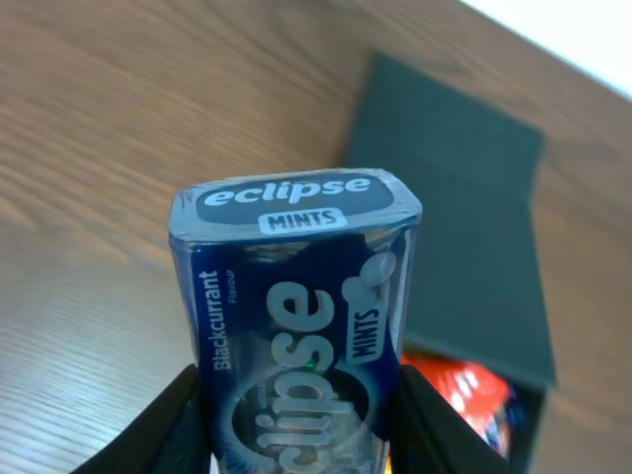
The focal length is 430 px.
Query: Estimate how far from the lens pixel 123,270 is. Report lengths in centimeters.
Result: Pixel 123,270 sits about 32.5 cm away.
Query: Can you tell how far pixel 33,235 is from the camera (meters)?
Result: About 0.309 m.
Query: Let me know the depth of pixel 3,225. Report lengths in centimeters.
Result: Approximately 30.3 cm.
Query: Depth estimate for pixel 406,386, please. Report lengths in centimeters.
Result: Roughly 8.3 cm.
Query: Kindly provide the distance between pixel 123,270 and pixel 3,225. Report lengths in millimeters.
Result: Straight line: 91 mm.
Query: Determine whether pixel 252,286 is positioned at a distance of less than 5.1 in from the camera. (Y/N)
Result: Y
